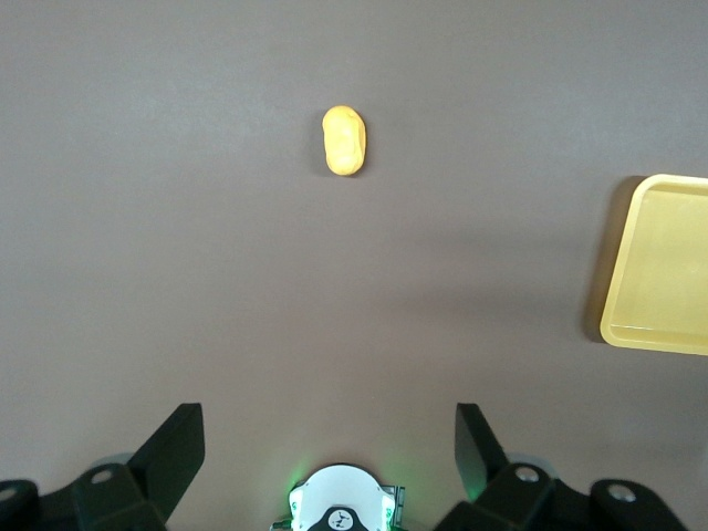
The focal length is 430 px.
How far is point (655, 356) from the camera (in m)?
0.677
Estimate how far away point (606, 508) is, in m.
0.093
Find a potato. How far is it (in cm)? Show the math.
Pixel: (344, 142)
Endpoints: (344, 105), (344, 176)
Size in the image = 176 - 105 = 71 px
Real size: about 9.3 cm
Depth = focal length * real size / size in the image = 430 * 9.3 / 71 = 56.3 cm
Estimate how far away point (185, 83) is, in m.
0.611
